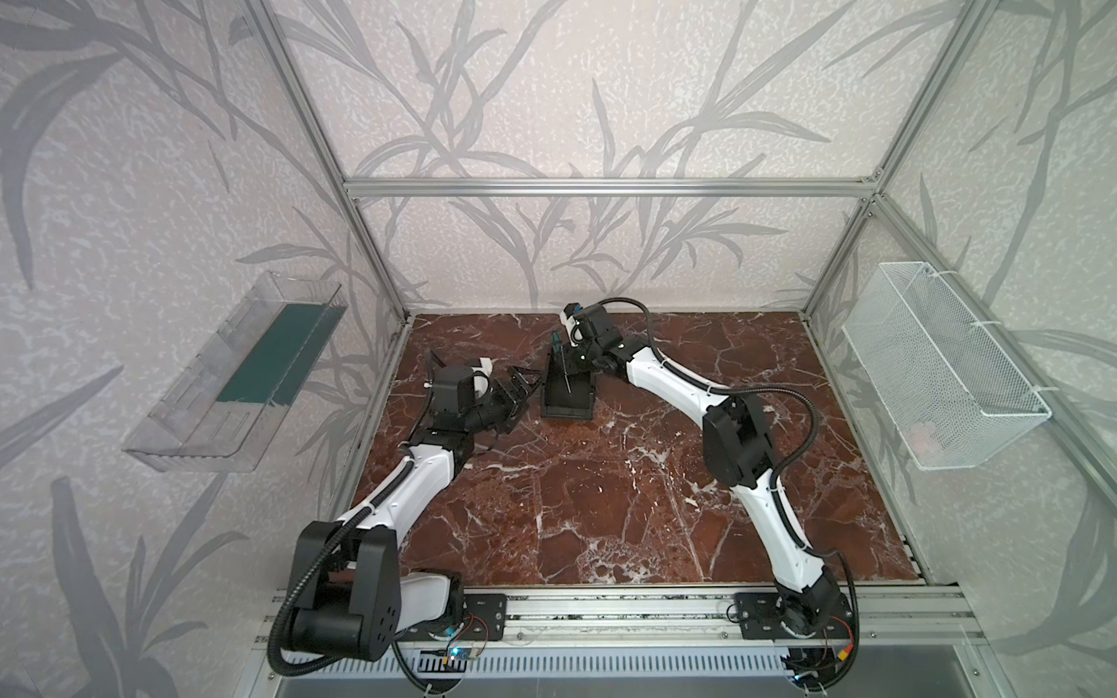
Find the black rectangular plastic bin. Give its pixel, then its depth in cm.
(581, 410), 98.0 cm
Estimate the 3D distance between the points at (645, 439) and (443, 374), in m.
0.498
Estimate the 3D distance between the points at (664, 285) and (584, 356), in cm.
46.7
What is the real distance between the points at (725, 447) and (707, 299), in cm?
74.4
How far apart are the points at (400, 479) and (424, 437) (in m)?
0.109
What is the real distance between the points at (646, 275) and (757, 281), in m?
0.318
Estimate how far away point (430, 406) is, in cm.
67.3
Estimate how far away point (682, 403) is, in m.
0.661
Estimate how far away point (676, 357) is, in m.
1.143
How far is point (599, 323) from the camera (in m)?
0.792
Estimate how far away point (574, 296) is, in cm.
121.3
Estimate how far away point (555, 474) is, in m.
0.930
